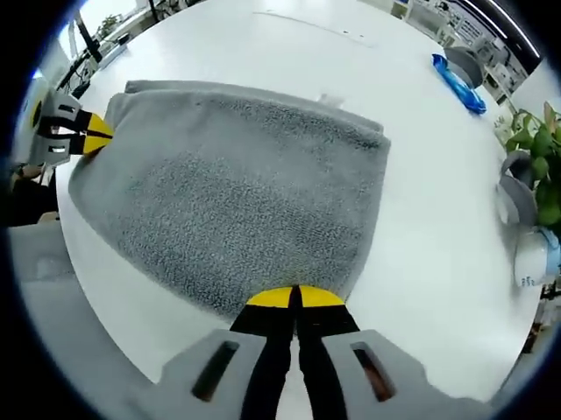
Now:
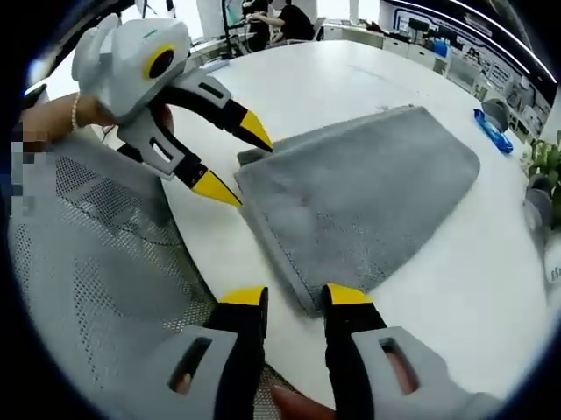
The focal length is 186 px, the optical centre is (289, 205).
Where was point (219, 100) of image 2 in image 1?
moved
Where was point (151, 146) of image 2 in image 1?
moved
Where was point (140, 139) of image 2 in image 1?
moved
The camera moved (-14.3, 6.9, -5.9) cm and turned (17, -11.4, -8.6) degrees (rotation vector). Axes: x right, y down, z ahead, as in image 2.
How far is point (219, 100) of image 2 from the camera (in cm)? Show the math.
Match in image 1: it moved, so can't triangulate
Depth ≈ 14.2 cm
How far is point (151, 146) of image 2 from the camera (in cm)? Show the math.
Match in image 1: it moved, so can't triangulate
Depth ≈ 11.3 cm
